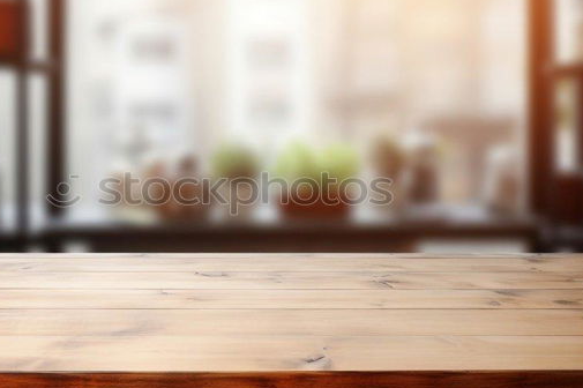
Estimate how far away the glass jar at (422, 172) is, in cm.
211.1
